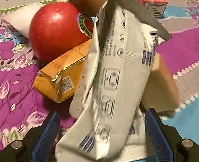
In this picture, how far from the camera is the peach-coloured rectangular block seen at (163, 84)?
(A) 11 inches
(B) 24 inches
(C) 5 inches
=> C
In this picture, how far from the camera is the crumpled white printed plastic wrapper seen at (112, 84)? Roughly is fine.
=> 4 inches
In this picture, how far from the camera is the crushed orange drink carton seen at (60, 76)?
(A) 7 inches
(B) 10 inches
(C) 5 inches
=> C
In this picture, how far from the camera is the shiny red apple seen at (60, 30)?
(A) 2 inches
(B) 3 inches
(C) 6 inches
(D) 4 inches
=> C
In this picture, how far from the camera is point (89, 12)?
(A) 6 inches
(B) 3 inches
(C) 12 inches
(D) 23 inches
=> A
In this picture, how far from the camera is point (170, 138)?
(A) 3 inches
(B) 2 inches
(C) 1 inch
=> A
Can you tell if point (119, 94) is more than 3 inches away from the camera?
(A) No
(B) Yes
=> B
Which one is less deep in the scene, point (70, 157) or point (28, 110)?
(A) point (70, 157)
(B) point (28, 110)
=> A
